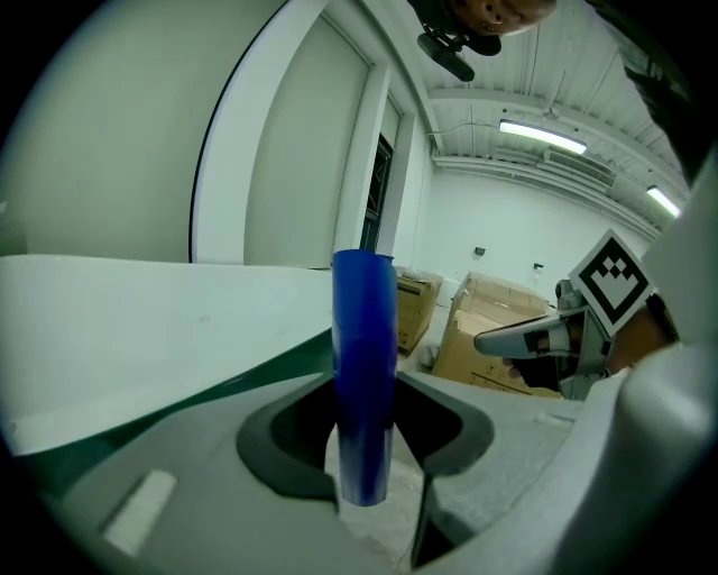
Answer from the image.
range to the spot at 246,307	0.638 metres
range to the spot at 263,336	0.693 metres
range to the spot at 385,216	1.921 metres
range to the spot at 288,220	0.962 metres
